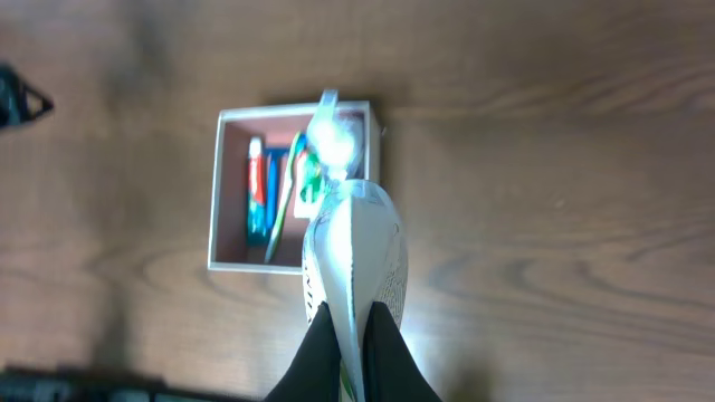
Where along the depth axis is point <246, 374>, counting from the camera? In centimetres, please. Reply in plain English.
Point <246, 374> has a depth from the camera of 49.9 cm.
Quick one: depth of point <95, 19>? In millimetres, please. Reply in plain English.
Point <95, 19> lies at roughly 649 mm from the camera.
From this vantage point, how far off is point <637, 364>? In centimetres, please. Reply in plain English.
The camera is separated from point <637, 364> by 39.7 cm.
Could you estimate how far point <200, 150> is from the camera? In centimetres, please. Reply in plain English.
The depth of point <200, 150> is 56.2 cm.
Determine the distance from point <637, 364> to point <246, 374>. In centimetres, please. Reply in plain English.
Point <246, 374> lies at a distance from point <637, 364> of about 47.7 cm.
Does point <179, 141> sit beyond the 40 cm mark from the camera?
yes
